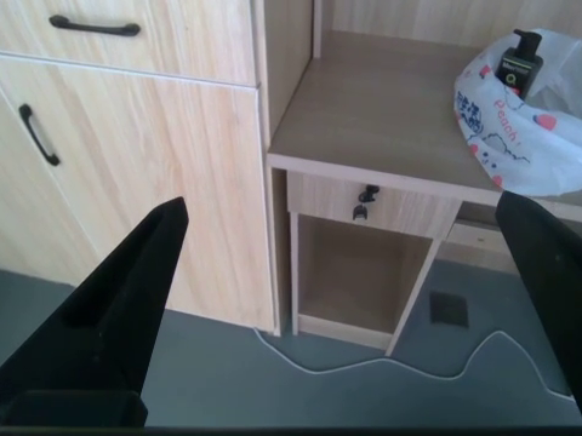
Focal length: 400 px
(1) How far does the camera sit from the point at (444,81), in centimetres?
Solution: Depth: 73.8 cm.
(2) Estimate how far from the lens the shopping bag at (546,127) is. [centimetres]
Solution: It's roughly 51.2 cm from the lens.
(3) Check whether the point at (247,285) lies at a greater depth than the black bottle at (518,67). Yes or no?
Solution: Yes
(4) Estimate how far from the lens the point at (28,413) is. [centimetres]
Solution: Maybe 6.5 cm.
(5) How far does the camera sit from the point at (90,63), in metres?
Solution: I'd estimate 0.567 m.
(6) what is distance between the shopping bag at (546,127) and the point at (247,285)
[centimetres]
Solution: Just about 64.2 cm.
